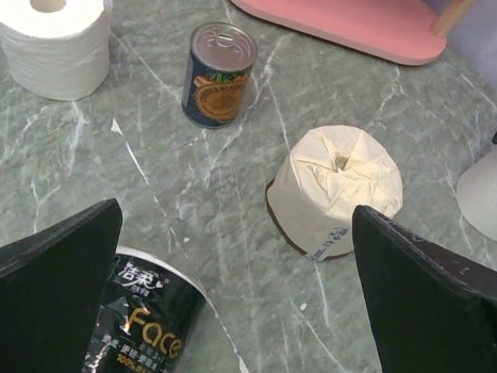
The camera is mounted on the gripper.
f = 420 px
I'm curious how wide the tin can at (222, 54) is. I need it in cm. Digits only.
6.9
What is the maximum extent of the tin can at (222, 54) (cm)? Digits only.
12.3
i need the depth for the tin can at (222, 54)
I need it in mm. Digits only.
447
